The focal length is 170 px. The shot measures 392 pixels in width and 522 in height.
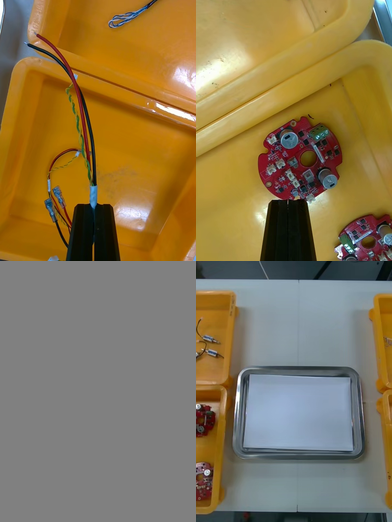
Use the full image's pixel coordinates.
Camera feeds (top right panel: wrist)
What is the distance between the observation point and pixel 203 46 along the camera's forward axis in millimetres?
149

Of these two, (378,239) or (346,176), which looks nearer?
(346,176)

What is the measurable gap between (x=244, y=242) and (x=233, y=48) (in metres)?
0.238

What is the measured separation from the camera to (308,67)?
101 millimetres

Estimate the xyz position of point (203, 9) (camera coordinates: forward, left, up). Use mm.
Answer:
(140, 79, 106)

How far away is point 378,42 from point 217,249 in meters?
0.290

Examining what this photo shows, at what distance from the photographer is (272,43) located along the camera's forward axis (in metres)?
0.152

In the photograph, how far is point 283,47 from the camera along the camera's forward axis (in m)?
0.154

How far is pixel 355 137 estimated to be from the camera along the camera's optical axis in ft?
0.622

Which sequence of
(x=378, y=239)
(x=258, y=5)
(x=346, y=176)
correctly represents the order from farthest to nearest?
(x=378, y=239) > (x=346, y=176) > (x=258, y=5)

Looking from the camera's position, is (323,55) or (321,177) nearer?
(323,55)

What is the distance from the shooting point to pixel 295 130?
0.560ft

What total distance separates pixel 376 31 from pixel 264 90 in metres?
0.127

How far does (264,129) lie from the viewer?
0.178 m

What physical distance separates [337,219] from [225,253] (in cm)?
15.8

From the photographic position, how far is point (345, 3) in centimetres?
9.2

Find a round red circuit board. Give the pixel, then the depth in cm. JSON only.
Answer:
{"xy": [299, 161], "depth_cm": 18.0}

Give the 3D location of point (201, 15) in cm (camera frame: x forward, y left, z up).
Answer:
(14.1, 8.2, 10.1)
